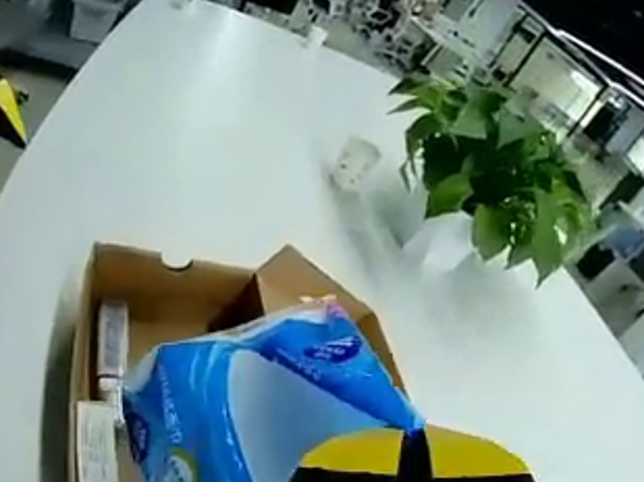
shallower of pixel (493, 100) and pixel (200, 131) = Pixel (493, 100).
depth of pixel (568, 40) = 5.197 metres.
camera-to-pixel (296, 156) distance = 0.806 metres.
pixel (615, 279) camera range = 3.506 metres.
